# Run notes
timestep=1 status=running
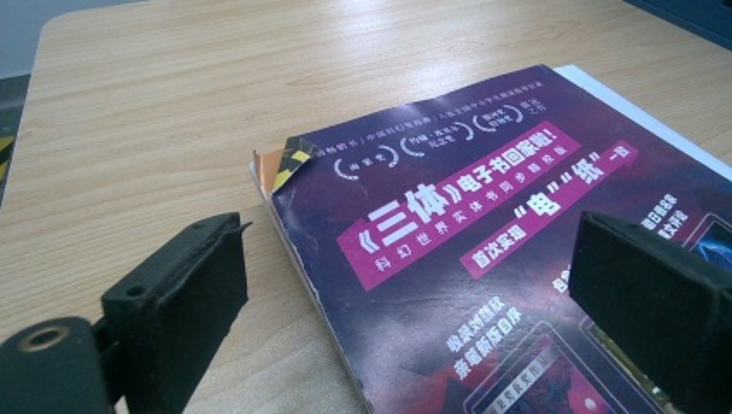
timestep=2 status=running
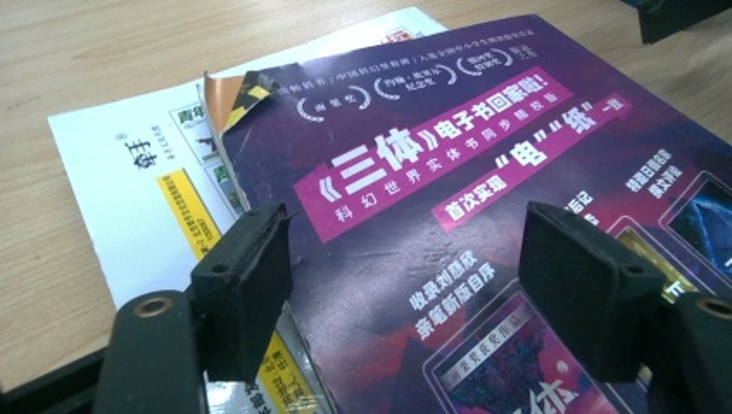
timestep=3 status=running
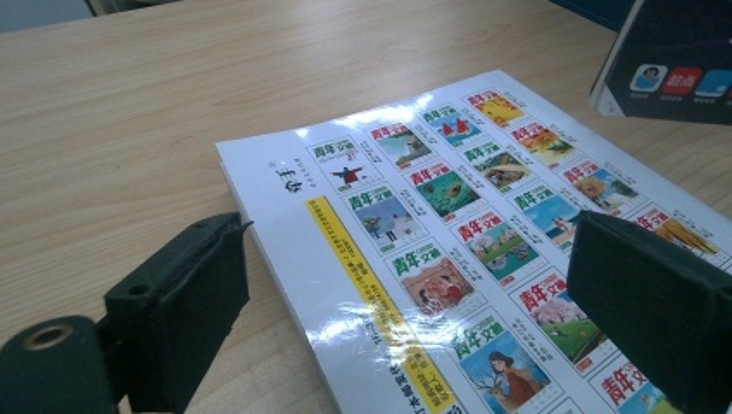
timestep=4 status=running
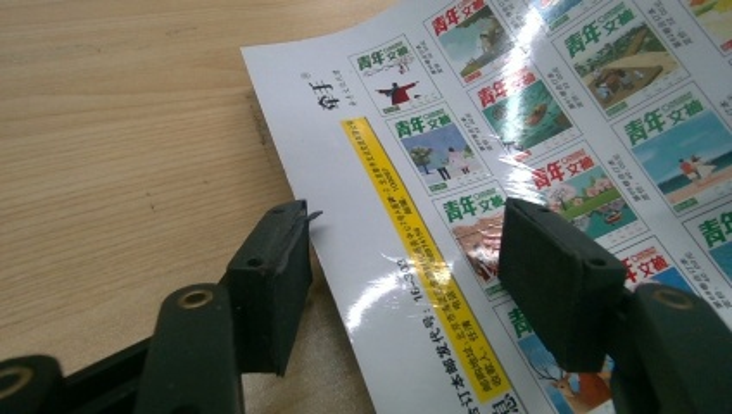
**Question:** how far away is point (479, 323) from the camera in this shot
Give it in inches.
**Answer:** ~3.6 inches

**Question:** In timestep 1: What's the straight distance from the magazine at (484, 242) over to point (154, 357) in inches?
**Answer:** ~4.6 inches

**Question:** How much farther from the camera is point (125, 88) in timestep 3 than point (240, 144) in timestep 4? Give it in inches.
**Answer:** 4.3 inches

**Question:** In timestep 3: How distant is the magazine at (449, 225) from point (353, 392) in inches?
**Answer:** ~3.1 inches

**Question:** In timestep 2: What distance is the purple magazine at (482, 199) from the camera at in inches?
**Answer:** ~4.9 inches

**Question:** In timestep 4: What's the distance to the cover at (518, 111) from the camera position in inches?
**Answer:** ~5.6 inches

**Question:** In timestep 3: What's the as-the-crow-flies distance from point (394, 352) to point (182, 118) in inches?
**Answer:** ~7.8 inches

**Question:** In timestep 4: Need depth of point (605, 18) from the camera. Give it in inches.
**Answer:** ~5.4 inches

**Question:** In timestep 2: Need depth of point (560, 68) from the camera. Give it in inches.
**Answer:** ~7.0 inches

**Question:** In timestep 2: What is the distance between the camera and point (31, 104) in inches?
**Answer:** ~7.0 inches

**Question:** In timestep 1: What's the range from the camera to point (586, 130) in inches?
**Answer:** ~7.4 inches

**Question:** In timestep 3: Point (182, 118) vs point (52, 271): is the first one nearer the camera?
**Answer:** nope

